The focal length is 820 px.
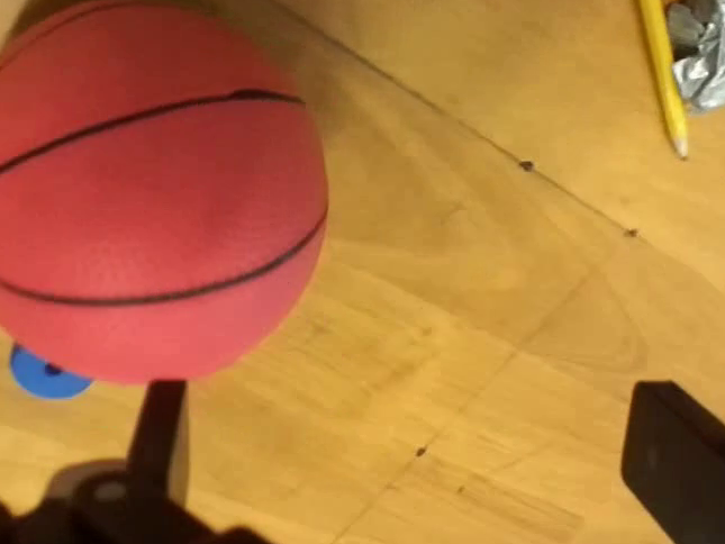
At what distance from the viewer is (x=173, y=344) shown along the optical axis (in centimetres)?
21.8

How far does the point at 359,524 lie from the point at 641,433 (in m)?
0.331

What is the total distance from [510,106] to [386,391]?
0.154 m

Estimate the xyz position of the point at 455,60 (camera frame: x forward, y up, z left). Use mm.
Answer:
(327, 81, -35)

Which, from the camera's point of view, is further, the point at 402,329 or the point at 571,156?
the point at 402,329

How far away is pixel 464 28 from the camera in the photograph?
0.321 meters

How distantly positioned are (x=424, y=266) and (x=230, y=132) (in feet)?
0.591

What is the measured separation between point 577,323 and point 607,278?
0.090 ft

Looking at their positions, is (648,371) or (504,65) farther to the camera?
(648,371)

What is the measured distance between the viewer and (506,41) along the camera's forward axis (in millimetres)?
328

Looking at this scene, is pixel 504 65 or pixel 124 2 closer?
pixel 124 2

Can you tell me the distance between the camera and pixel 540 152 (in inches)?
14.18

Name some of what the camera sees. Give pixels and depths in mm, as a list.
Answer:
- red ball [139,190]: 202 mm

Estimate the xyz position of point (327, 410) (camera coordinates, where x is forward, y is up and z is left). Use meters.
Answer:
(0.416, -0.070, 0.018)

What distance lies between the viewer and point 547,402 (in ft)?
1.468

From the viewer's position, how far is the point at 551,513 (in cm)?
50.0

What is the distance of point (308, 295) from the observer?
37.3cm

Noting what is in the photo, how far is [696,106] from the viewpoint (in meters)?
0.350
